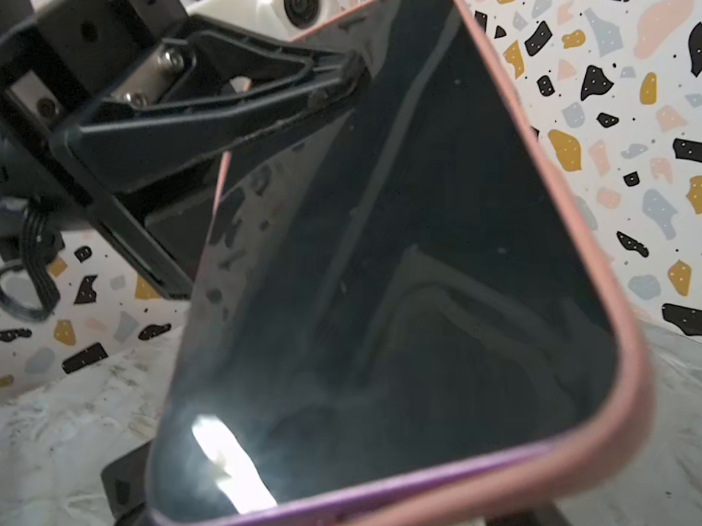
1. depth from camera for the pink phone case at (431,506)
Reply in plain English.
Its depth is about 60 mm.
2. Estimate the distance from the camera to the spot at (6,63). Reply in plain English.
Its depth is about 137 mm.
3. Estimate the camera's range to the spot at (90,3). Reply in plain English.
The depth is 149 mm.
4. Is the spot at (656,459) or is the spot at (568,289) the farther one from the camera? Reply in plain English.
The spot at (656,459) is the farther one.
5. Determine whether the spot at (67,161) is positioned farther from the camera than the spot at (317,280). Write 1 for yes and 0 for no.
1
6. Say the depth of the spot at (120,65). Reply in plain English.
Estimated at 157 mm.
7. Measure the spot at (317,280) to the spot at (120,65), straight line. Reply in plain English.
They're about 118 mm apart.
